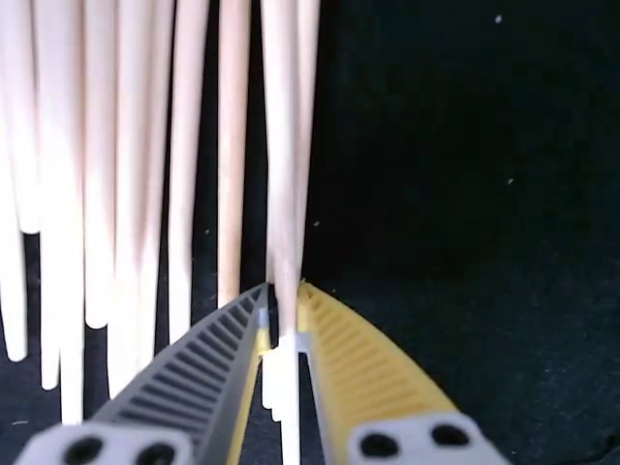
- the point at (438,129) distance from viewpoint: 10.2 centimetres.
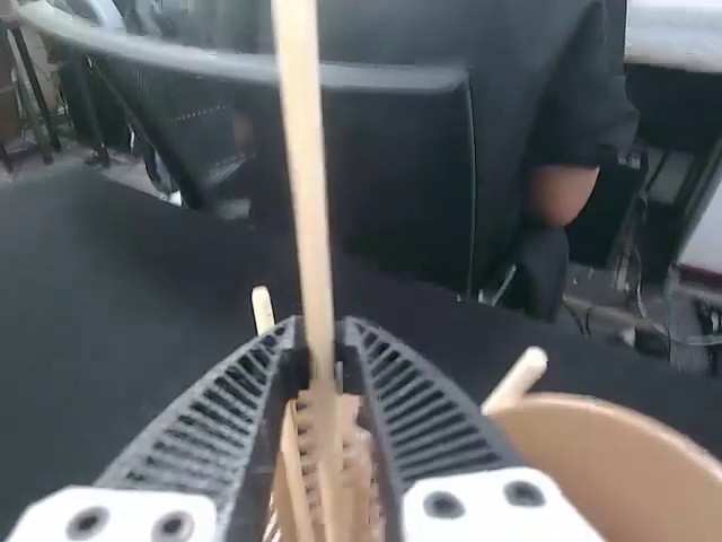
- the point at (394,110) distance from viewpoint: 40.5 centimetres.
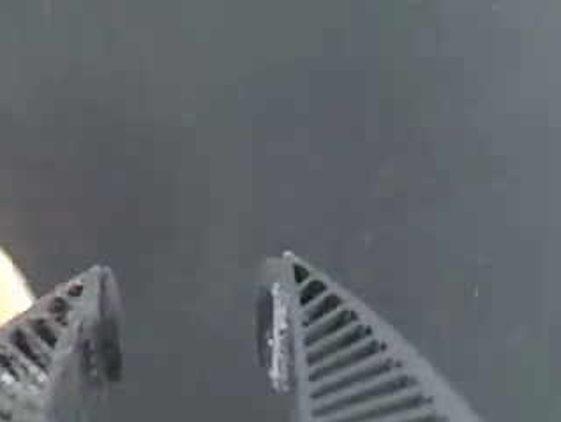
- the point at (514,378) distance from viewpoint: 32.3 centimetres.
